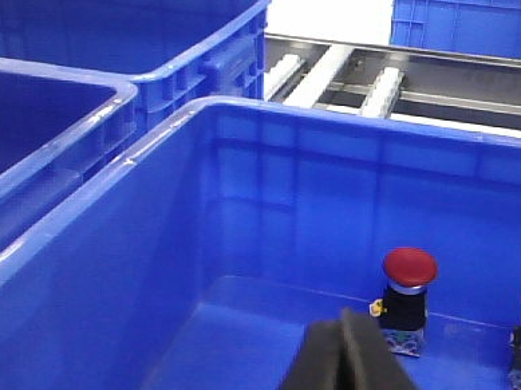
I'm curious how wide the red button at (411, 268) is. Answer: ~0.037 m.
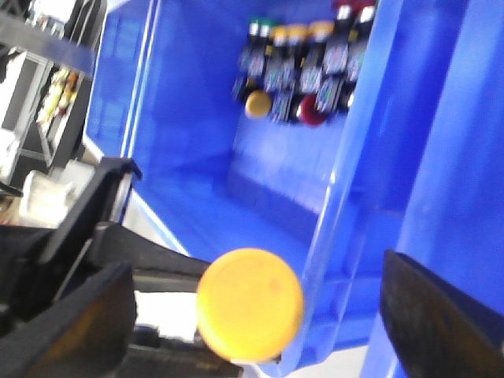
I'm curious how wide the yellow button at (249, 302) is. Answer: ~0.039 m.
